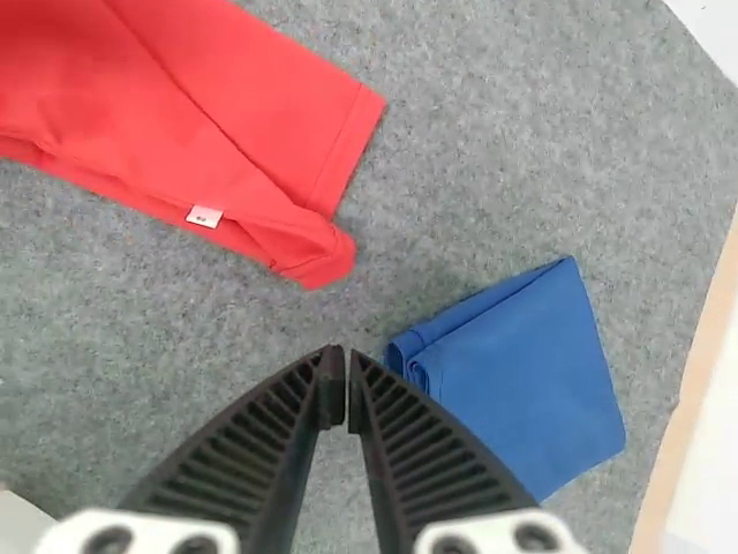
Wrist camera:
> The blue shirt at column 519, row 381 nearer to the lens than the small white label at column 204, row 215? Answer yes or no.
no
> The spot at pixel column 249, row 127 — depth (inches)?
Around 11.8 inches.
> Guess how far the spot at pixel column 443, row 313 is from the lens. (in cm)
Close to 34.9 centimetres.
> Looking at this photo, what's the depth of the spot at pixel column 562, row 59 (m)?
Its depth is about 0.404 metres.
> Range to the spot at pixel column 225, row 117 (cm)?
I'd estimate 29.4 centimetres.
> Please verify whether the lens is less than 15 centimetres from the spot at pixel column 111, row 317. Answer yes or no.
no
